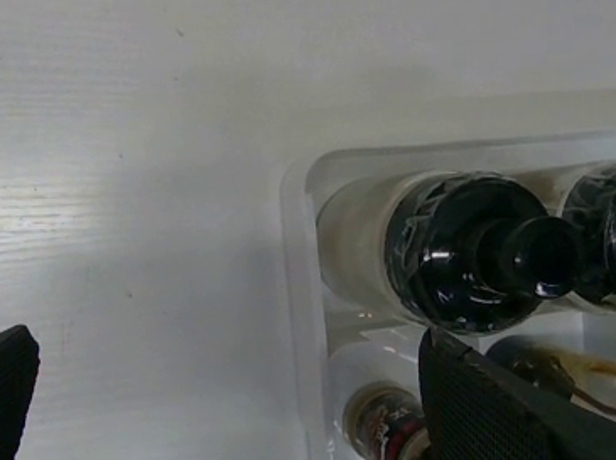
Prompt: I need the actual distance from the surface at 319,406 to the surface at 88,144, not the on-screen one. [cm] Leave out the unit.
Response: 17.1

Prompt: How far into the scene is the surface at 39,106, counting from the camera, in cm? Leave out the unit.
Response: 29.7

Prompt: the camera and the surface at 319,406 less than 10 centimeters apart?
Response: No.

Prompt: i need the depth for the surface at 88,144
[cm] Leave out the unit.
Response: 30.3

